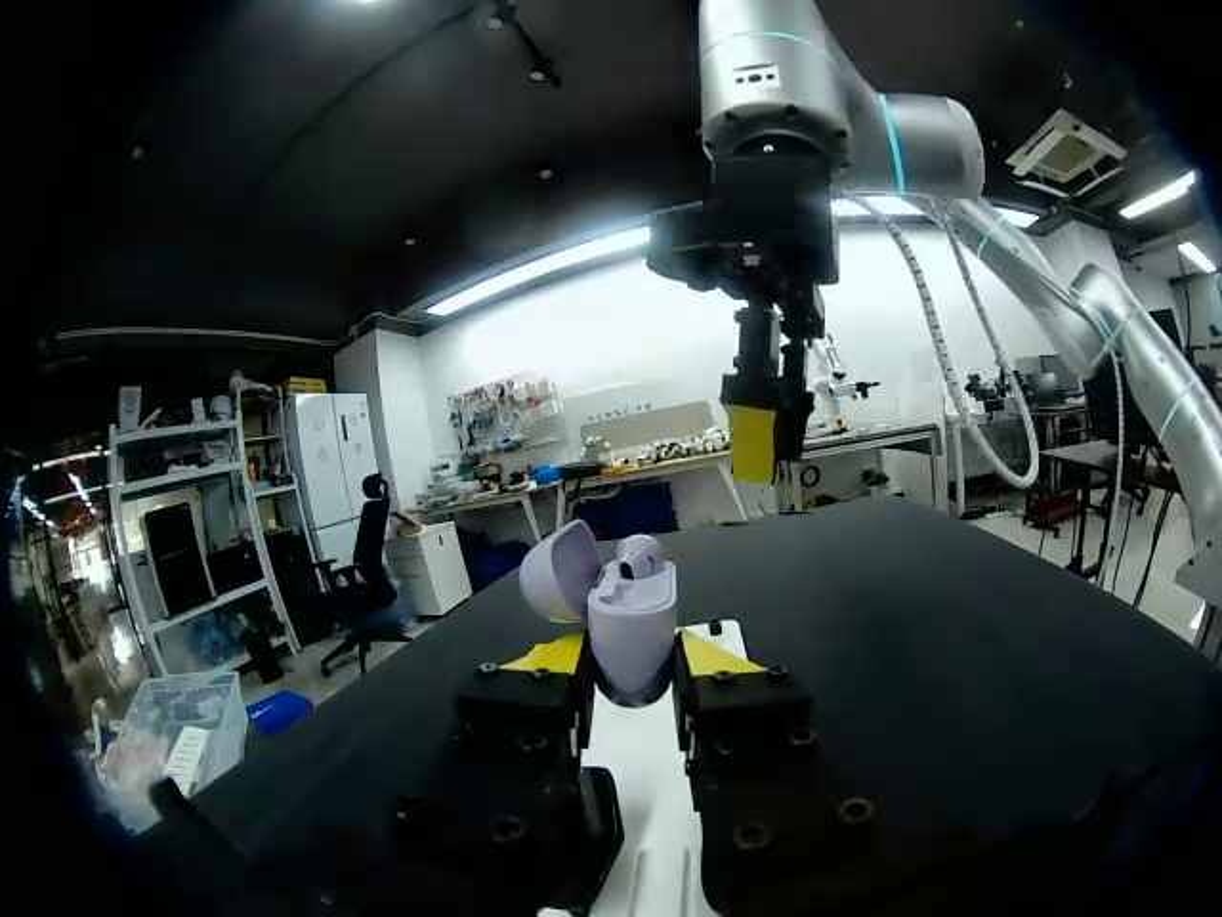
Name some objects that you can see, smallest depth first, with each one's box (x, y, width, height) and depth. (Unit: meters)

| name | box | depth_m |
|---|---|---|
| white earbud | [617, 535, 47, 44] | 0.118 |
| black office chair | [317, 474, 94, 202] | 1.837 |
| white workbench | [802, 424, 145, 88] | 1.934 |
| white drawer cabinet | [386, 522, 86, 95] | 2.442 |
| white refrigerator | [284, 394, 94, 171] | 2.569 |
| white workbench | [556, 451, 192, 78] | 2.631 |
| white workbench | [407, 483, 152, 60] | 2.859 |

